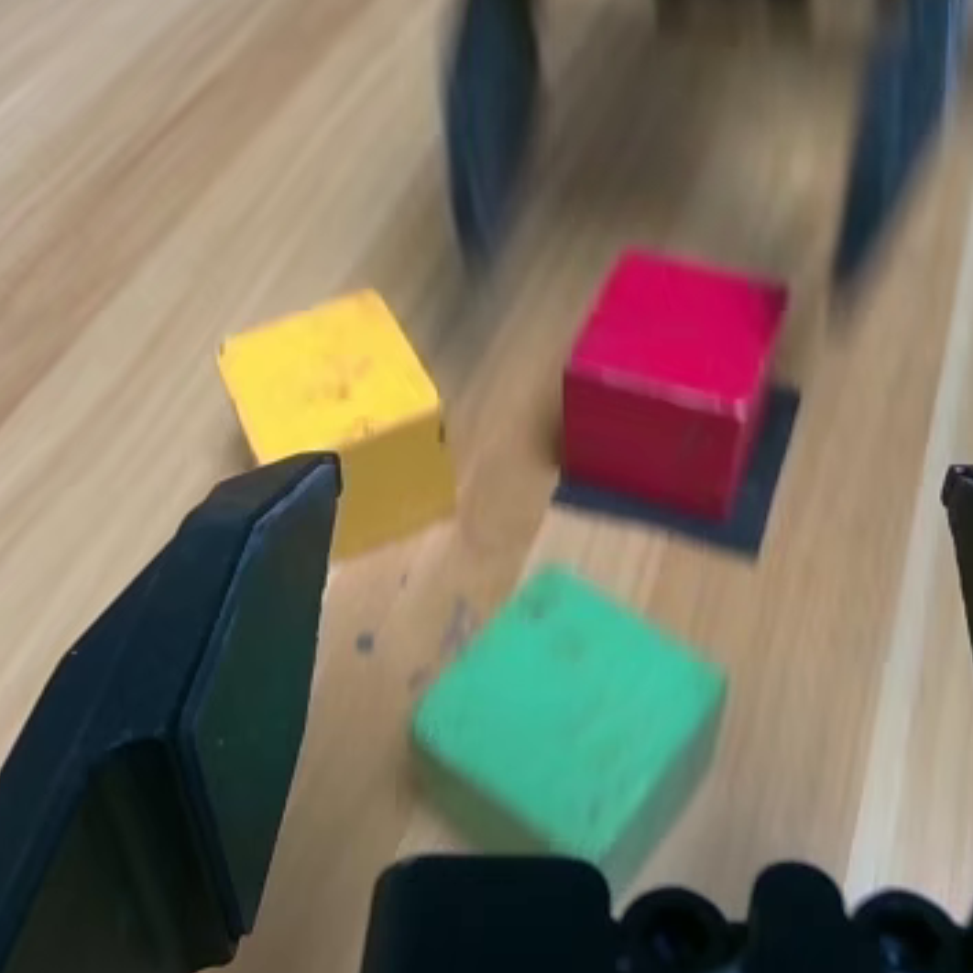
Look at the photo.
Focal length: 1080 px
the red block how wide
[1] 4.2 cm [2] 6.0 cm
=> 1
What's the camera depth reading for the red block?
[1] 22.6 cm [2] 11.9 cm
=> 1
